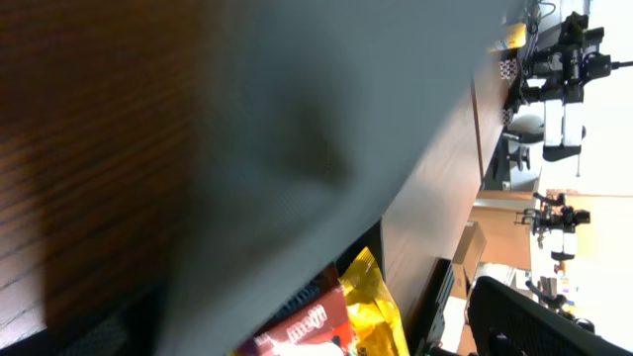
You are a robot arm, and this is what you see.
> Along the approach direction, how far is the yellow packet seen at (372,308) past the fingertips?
8.8 cm.
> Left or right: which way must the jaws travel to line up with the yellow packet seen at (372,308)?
Right.
